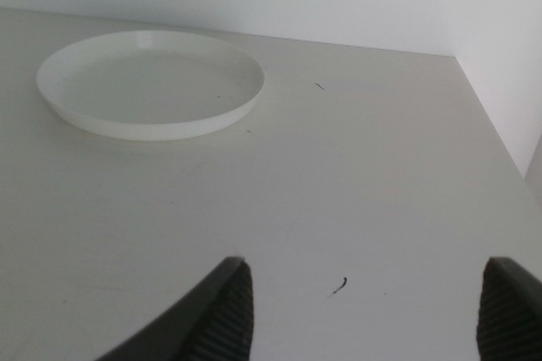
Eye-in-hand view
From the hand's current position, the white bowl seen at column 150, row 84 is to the left.
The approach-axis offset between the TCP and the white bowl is 376 mm.
